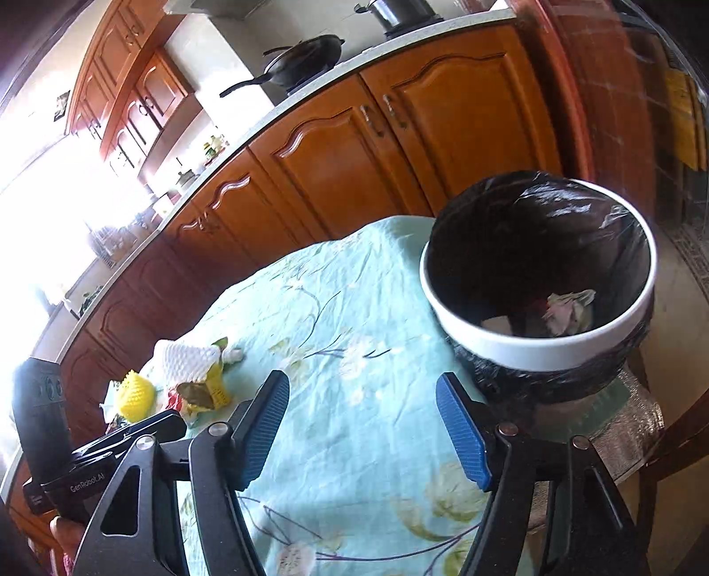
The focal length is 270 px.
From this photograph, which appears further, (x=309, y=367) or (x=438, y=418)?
(x=309, y=367)

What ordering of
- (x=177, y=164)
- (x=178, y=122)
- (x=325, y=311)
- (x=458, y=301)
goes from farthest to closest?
(x=177, y=164), (x=178, y=122), (x=325, y=311), (x=458, y=301)

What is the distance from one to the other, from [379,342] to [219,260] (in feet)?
4.251

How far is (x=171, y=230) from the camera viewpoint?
1.188 metres

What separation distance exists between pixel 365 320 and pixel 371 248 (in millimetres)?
124

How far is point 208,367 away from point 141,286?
1.316m

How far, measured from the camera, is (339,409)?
19.7cm

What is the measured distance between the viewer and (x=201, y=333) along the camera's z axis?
1.552 ft

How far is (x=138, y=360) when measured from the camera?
104.6 cm

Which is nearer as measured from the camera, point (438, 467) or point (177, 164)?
point (438, 467)

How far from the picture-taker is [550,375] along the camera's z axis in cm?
13.1

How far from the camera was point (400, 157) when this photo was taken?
2.296 ft

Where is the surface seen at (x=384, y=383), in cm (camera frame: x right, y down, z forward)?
(1.8, 5.8, 19.4)

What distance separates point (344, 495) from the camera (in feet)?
0.462

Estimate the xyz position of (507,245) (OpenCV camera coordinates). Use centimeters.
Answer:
(16.0, -6.4, 26.2)

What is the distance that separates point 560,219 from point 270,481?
0.348 metres

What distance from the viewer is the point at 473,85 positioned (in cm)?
48.1

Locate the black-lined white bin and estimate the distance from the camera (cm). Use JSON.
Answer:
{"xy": [539, 350], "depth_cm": 12.2}
